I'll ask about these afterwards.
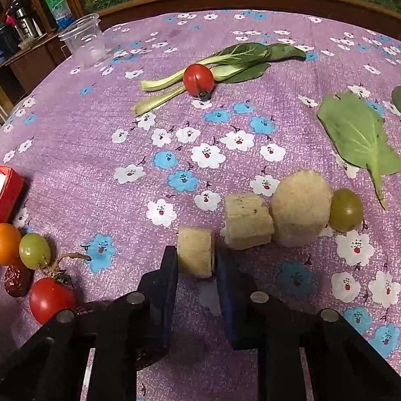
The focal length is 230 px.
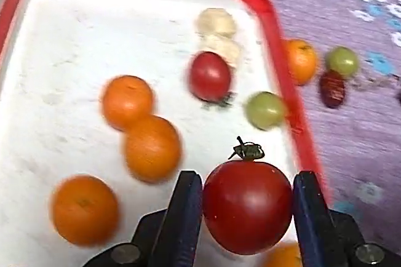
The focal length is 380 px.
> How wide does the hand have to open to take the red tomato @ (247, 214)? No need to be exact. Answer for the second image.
Approx. 3 cm
